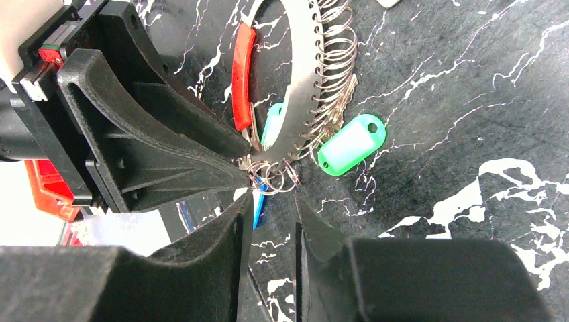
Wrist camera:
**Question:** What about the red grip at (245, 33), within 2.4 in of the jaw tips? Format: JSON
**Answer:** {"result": false}

